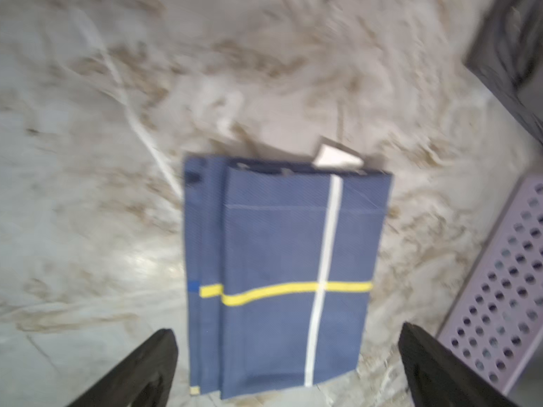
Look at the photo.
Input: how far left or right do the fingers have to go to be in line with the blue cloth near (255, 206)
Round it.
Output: Probably 3 cm to the left.
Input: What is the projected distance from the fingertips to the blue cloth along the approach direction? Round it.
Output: Roughly 10 cm ahead of the tips.
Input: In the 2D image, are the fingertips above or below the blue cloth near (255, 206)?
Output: In the 2D image, the fingertips are below the blue cloth near (255, 206).
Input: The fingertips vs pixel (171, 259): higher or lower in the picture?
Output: The fingertips are lower in the picture.
